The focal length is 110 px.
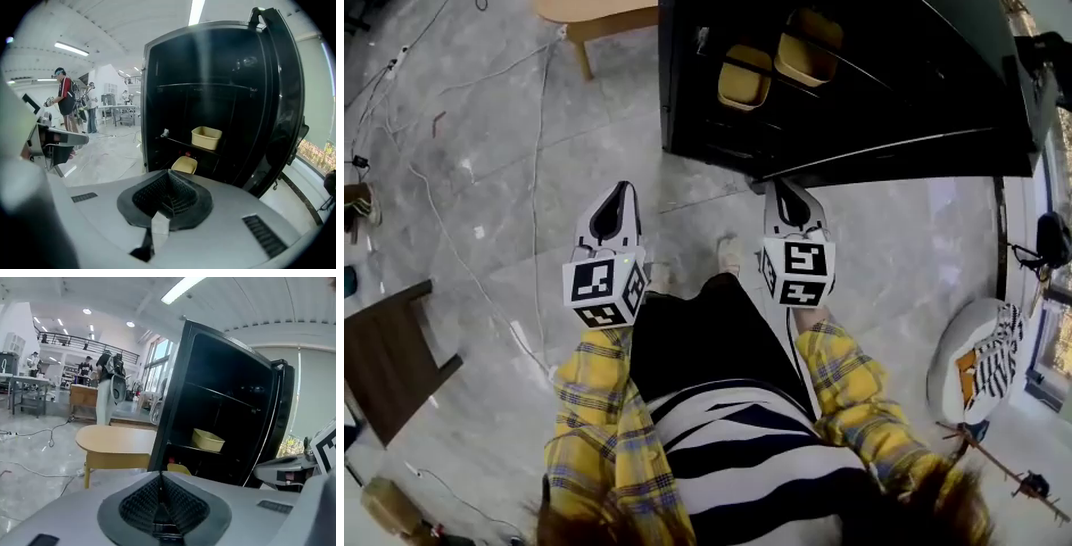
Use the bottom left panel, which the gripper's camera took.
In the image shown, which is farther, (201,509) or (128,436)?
(128,436)

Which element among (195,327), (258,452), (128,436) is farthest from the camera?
(128,436)

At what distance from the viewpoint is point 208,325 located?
2.176 metres

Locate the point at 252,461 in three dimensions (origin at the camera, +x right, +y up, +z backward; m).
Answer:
(0.307, -0.177, -0.314)

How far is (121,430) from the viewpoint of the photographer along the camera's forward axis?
963 mm

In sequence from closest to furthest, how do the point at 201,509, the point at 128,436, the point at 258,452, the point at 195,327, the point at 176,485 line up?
the point at 201,509 → the point at 176,485 → the point at 195,327 → the point at 258,452 → the point at 128,436

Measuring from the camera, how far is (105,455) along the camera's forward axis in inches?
21.40

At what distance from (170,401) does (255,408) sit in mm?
325

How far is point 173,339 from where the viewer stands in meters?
2.819

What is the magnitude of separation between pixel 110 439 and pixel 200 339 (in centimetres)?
77.8

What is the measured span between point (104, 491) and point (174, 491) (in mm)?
57

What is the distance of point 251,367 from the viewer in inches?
12.31

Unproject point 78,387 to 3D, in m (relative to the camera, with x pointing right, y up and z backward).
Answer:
(-1.727, 0.484, -1.725)

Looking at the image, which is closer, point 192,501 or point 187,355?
point 192,501

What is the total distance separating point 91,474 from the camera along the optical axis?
792mm

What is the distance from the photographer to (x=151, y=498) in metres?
0.081

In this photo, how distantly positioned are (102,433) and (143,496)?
2.844ft

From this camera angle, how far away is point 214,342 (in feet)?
0.911

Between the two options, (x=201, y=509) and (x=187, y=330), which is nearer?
(x=201, y=509)

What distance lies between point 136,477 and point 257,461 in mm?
428

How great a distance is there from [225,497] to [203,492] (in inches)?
0.62

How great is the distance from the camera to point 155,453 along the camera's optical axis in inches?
11.18

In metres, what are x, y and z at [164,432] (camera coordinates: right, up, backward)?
(-0.010, -0.055, -0.278)
